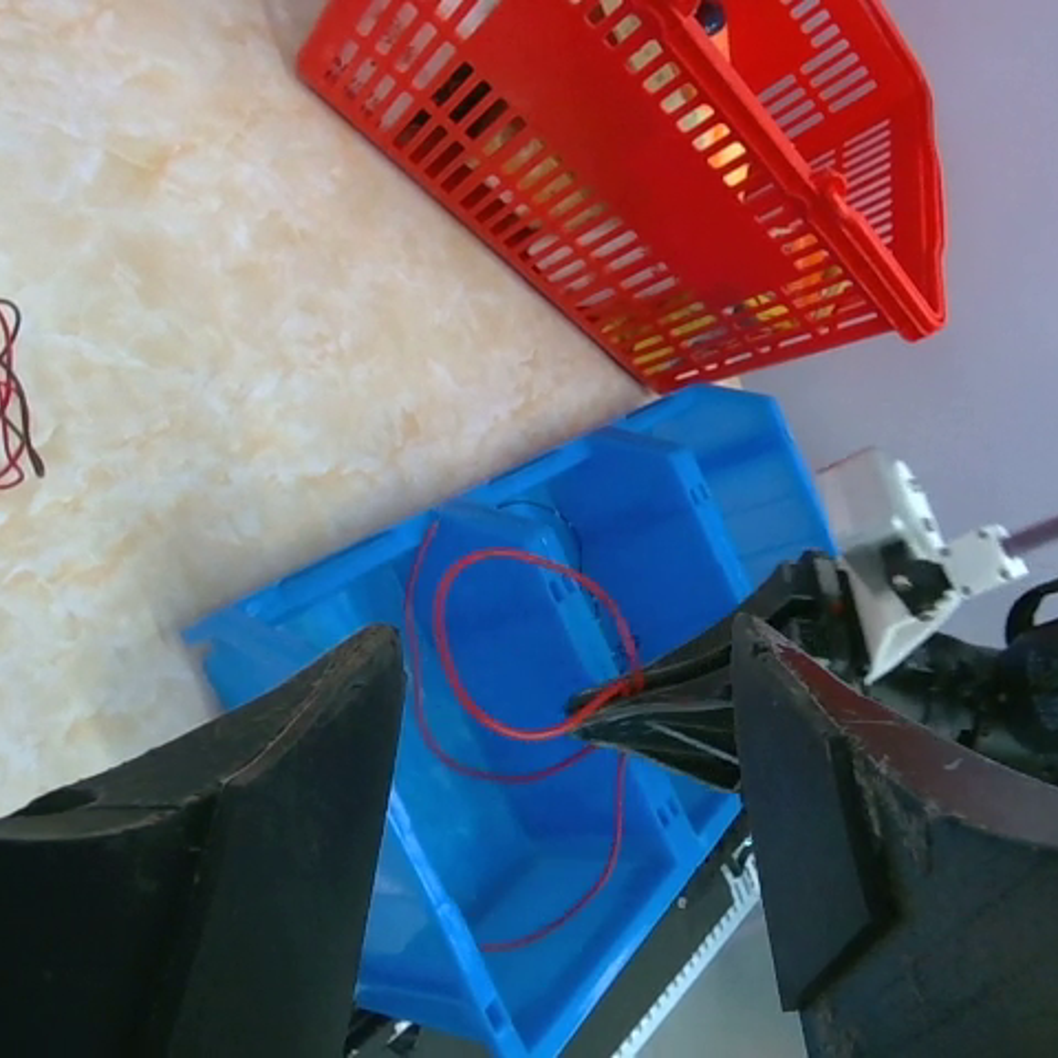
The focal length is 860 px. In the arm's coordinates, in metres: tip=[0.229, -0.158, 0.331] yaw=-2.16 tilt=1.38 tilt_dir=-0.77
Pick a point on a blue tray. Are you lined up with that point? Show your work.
Blue tray: pixel (675, 505)
Where the gripper would land if it went straight down: (60, 804)
Error right in the picture: about 0.297 m
Error up in the picture: about 0.206 m
Picture right, in the arm's axes = (cos(yaw), sin(yaw)) = (cos(-2.16), sin(-2.16)) = (-0.556, -0.831)
Picture up, in the arm's axes = (-sin(yaw), cos(yaw)) = (0.831, -0.556)
Move = error right * picture right + error up * picture up = 0.297 * (-0.556, -0.831) + 0.206 * (0.831, -0.556) = (0.006, -0.361) m
Target = tip + move = (0.229, -0.158) + (0.006, -0.361) = (0.235, -0.519) m
Distance to move = sqrt(0.006^2 + (-0.361)^2) = 0.361 m
Lined up (within 0.02 m)? 0.361 >= 0.02, so no
